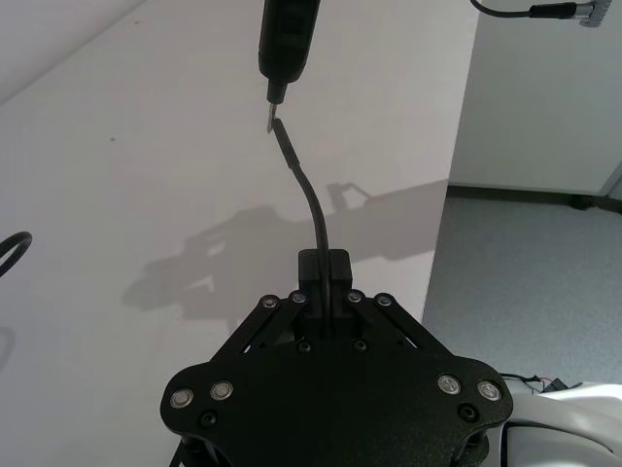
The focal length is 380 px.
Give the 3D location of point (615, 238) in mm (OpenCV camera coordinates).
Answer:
(984, 12, 1218)

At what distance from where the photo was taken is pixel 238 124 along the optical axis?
1.425ft

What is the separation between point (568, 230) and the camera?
1248mm

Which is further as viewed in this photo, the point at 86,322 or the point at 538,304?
the point at 538,304

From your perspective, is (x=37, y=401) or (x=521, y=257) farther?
(x=521, y=257)

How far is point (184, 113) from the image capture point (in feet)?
1.48

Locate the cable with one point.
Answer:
(314,210)

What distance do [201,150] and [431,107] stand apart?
264 millimetres

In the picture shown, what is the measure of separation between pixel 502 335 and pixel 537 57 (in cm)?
73.3

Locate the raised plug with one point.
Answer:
(282, 144)

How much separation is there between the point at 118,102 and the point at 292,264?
329 millimetres

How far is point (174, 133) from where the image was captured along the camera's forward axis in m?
0.43

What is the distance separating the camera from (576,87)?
3.266 ft

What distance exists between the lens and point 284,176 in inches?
14.85

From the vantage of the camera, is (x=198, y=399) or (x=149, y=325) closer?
(x=198, y=399)

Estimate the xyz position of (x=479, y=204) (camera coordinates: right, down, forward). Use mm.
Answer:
(591, -106, 1328)

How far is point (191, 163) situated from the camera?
1.299 ft

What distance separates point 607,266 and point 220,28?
1.27 m

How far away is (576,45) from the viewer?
931 mm
